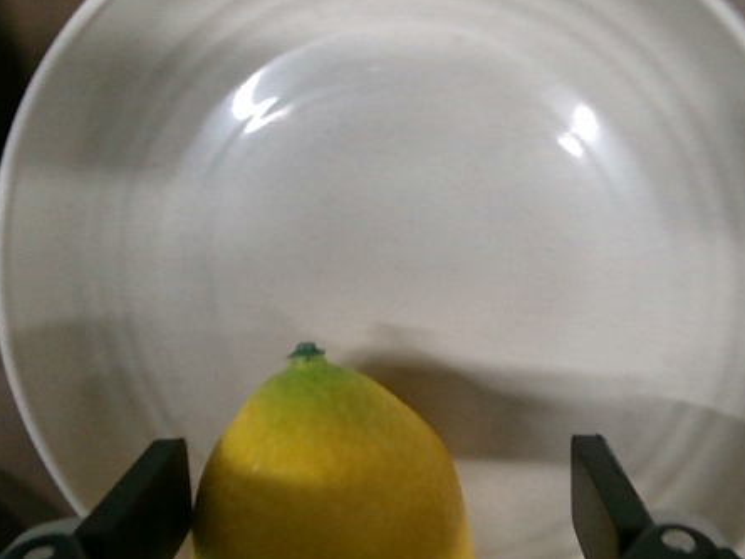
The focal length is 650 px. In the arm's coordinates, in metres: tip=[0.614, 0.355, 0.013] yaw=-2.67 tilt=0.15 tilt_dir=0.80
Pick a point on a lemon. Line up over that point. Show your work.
Lemon: pixel (329, 507)
Spot straight below the gripper: (382, 445)
Error right in the picture ≈ -0.003 m
Error up in the picture ≈ 0.008 m, ignoring height (the point only appears below the landing spot because of the viewpoint)
Picture right, in the arm's axes = (cos(yaw), sin(yaw)) = (cos(-2.67), sin(-2.67)) = (-0.891, -0.454)
Picture up, in the arm's axes = (-sin(yaw), cos(yaw)) = (0.454, -0.891)
Move = error right · picture right + error up · picture up = -0.003 · (-0.891, -0.454) + 0.008 · (0.454, -0.891) = (0.006, -0.006) m
Goal = tip + move = (0.614, 0.355) + (0.006, -0.006) = (0.620, 0.349) m
Distance to move = √(0.006² + (-0.006)²) = 0.008 m
Lined up to begin with (within 0.02 m)? 0.008 < 0.02, so yes
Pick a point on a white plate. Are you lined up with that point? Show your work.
White plate: pixel (415, 118)
Spot straight below the gripper: (382, 445)
Error right in the picture ≈ 0.009 m
Error up in the picture ≈ 0.081 m
Picture right, in the arm's axes = (cos(yaw), sin(yaw)) = (cos(-2.67), sin(-2.67)) = (-0.891, -0.454)
Picture up, in the arm's axes = (-sin(yaw), cos(yaw)) = (0.454, -0.891)
Move = error right · picture right + error up · picture up = 0.009 · (-0.891, -0.454) + 0.081 · (0.454, -0.891) = (0.029, -0.076) m
Goal = tip + move = (0.614, 0.355) + (0.029, -0.076) = (0.643, 0.279) m
Distance to move = √(0.029² + (-0.076)²) = 0.081 m
Lined up (within 0.02 m)? 0.081 ≥ 0.02, so no
